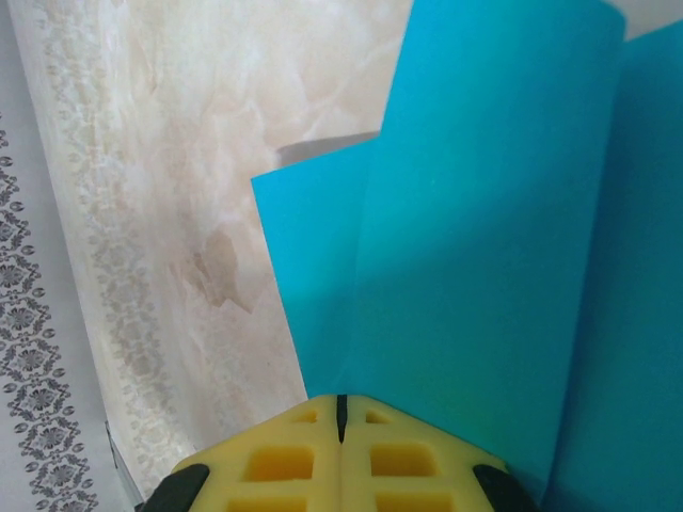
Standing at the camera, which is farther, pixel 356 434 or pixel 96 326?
pixel 96 326

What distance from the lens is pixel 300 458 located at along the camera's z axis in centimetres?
7.1

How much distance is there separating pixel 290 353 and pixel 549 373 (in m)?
0.071

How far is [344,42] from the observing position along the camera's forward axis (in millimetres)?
76

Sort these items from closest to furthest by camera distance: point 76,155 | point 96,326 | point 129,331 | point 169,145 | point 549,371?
point 549,371
point 169,145
point 129,331
point 76,155
point 96,326

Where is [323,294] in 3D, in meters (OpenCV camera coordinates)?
(-0.004, 0.008, 0.094)

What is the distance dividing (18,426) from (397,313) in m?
0.700

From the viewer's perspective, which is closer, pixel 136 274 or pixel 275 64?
pixel 275 64

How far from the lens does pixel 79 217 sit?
0.397m

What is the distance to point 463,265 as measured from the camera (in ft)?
0.221

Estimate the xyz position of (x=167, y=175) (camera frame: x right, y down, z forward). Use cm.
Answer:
(-7.0, -3.4, 16.8)

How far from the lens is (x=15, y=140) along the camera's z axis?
0.543m

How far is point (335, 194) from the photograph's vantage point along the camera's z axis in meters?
0.083

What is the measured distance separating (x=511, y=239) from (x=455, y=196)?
0.42 inches

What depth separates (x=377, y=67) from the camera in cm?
7.1

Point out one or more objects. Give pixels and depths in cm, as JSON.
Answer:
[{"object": "paper", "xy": [480, 267], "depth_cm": 6.6}]

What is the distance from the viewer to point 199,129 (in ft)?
0.440

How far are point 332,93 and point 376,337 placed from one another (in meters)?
0.048
